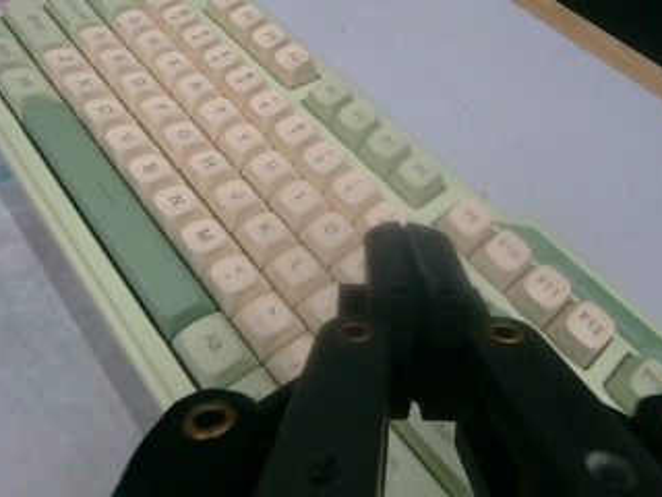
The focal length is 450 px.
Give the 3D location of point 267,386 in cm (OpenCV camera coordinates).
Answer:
(-1.8, 4.1, 13.4)

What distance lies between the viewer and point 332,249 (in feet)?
0.53

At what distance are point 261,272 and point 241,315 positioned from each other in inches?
0.81

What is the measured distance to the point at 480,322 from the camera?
2.88 inches

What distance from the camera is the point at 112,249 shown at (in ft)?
0.52

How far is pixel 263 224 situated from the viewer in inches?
6.50

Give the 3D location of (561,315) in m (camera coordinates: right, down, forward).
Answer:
(0.082, 0.024, 0.154)

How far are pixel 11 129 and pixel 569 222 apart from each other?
25.9 cm

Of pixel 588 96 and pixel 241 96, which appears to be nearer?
pixel 241 96

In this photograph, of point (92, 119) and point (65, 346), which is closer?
point (65, 346)

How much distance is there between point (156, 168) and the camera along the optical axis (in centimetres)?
17.4

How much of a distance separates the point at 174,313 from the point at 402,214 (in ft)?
0.28

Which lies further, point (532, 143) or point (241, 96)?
point (532, 143)

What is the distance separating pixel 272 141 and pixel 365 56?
133mm

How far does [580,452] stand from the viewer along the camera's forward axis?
0.157ft

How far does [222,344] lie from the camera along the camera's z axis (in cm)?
14.0

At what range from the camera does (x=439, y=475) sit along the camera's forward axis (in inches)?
4.79

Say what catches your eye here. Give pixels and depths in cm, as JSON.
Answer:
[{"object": "keyboard", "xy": [238, 208], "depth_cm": 16.7}]
